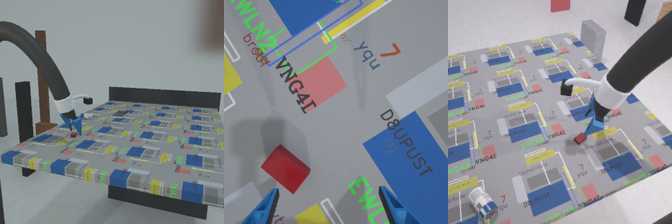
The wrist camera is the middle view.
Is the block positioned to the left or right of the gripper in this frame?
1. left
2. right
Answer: 1.
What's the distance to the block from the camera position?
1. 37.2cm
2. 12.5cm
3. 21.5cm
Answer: 2.
